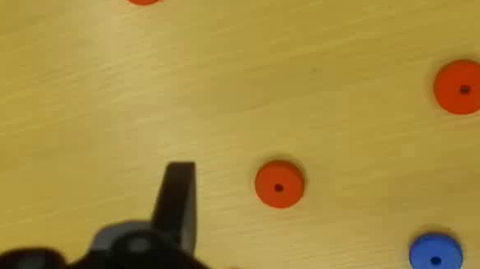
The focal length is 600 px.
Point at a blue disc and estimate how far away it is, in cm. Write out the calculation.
Position in the image: (435, 252)
Opposite edges: (409, 256), (462, 256)
Size in pixels = 462 - 409 = 53 px
Actual size ≈ 3.8 cm
Depth = focal length * actual size / size in pixels = 600 * 3.8 / 53 = 43.0 cm
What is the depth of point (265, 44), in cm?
42.4
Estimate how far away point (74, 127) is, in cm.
47.8
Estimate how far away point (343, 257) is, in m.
0.475
